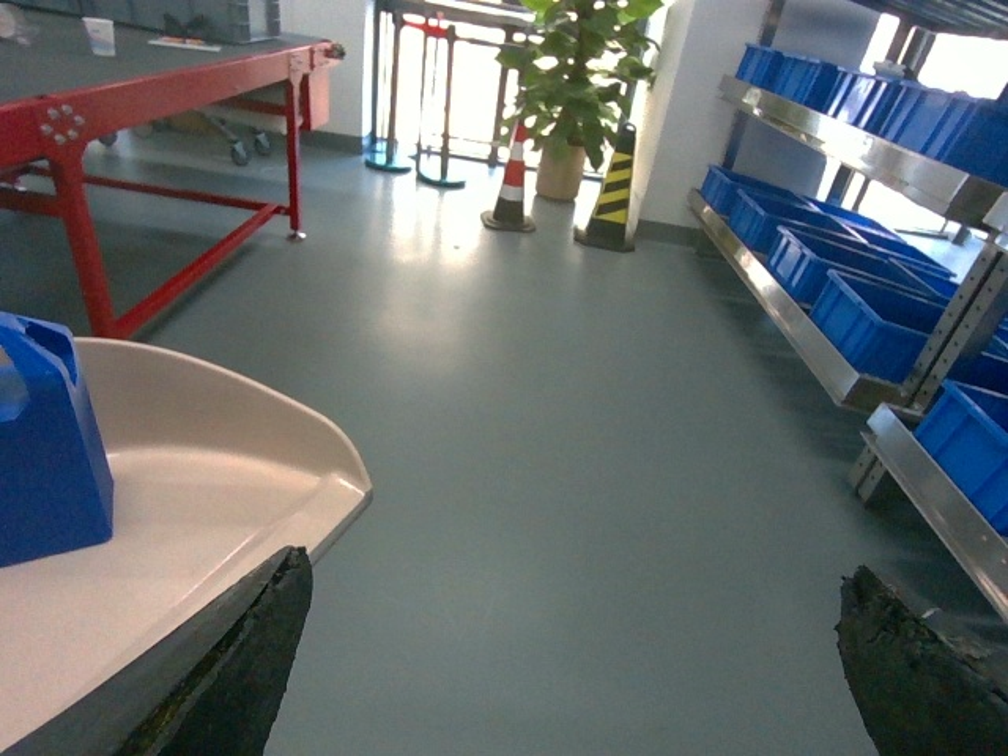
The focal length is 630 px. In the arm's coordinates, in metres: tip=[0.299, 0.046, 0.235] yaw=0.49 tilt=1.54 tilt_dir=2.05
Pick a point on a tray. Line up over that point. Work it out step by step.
Tray: pixel (175, 490)
Spot straight below the gripper: below the image
Gap right in the image ≈ -0.151 m
Gap up in the image ≈ 0.143 m
Image right, in the arm's axes = (cos(yaw), sin(yaw)) = (cos(0.49), sin(0.49)) = (0.882, 0.471)
Image up, in the arm's axes = (-sin(yaw), cos(yaw)) = (-0.471, 0.882)
Move = gap right × image right + gap up × image up = -0.151 × (0.882, 0.471) + 0.143 × (-0.471, 0.882) = (-0.201, 0.055) m
Target = tip + move = (0.299, 0.046) + (-0.201, 0.055) = (0.098, 0.101) m
Distance to move = √((-0.201)² + 0.055²) = 0.208 m
Lined up before moving (within 0.02 m)? 0.208 ≥ 0.02, so no
